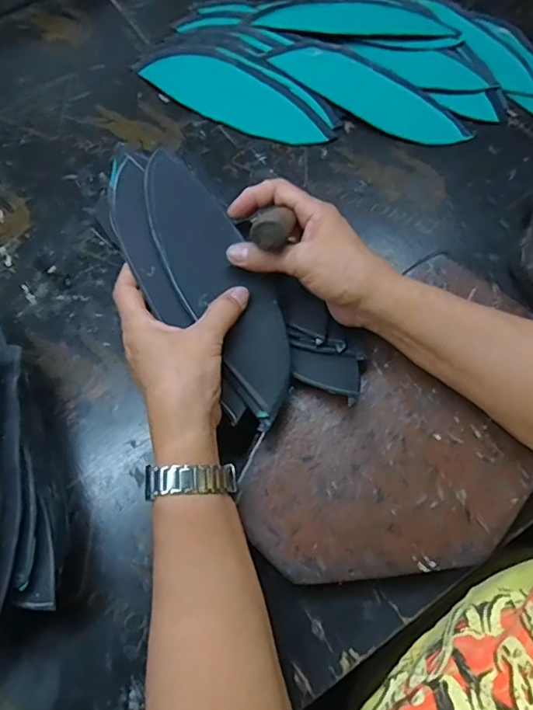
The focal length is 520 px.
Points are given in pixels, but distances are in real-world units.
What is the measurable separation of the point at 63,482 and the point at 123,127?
1.158 feet

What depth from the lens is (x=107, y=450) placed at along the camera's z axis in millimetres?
399

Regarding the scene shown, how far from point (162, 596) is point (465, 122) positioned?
486 millimetres

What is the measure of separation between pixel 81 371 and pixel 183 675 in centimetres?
23.9

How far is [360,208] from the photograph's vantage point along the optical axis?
1.588 ft

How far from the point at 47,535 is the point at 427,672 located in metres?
0.24

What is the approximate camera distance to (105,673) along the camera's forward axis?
13.46 inches

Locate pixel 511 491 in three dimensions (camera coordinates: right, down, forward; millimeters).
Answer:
(168, 93, 356)

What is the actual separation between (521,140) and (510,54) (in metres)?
0.10

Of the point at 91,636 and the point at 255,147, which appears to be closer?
the point at 91,636

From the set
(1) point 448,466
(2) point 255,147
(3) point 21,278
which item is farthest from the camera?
(2) point 255,147

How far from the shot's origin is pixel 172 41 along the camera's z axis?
555mm

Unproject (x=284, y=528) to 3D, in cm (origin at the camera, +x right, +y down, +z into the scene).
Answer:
(1.2, 11.9, 35.5)

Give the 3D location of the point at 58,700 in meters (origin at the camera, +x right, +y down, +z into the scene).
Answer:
(-0.135, 0.224, 0.337)

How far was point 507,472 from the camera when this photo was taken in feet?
1.18

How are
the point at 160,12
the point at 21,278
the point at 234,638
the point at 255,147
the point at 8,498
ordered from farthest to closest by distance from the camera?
the point at 160,12 → the point at 255,147 → the point at 21,278 → the point at 8,498 → the point at 234,638

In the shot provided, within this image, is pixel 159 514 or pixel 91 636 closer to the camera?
pixel 159 514

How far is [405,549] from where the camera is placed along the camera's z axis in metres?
0.35

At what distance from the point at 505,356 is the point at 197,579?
233 millimetres

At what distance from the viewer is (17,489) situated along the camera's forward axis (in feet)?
1.09

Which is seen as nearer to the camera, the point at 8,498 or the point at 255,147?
the point at 8,498

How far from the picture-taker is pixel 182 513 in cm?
30.5

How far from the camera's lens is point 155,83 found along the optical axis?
21.41 inches
